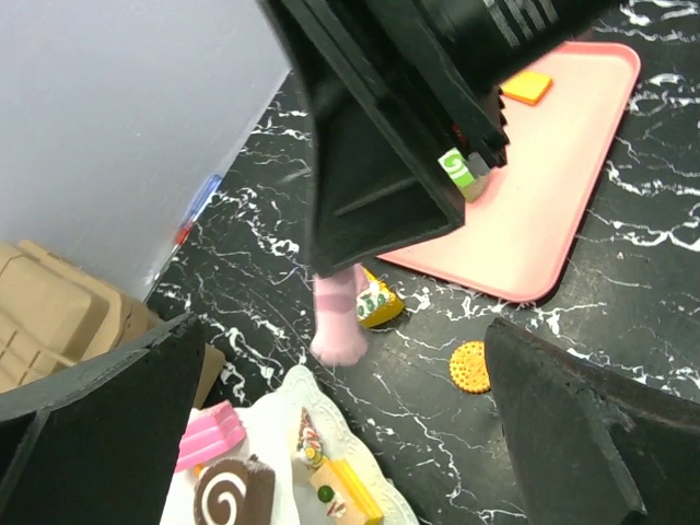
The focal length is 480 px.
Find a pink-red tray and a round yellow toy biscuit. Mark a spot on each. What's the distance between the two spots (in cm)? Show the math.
Pink-red tray: at (502, 256), depth ≈ 47.8 cm
Round yellow toy biscuit: at (466, 361), depth ≈ 44.6 cm
Difference in the image plane ≈ 10.9 cm
Depth difference = 47.8 − 44.6 = 3.2 cm
Straight-line distance = √(difference in the image plane² + depth difference²) = √(10.9² + 3.2²) = 11.4 cm
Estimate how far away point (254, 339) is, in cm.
57.7
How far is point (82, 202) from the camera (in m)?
0.608
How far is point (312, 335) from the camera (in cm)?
54.4
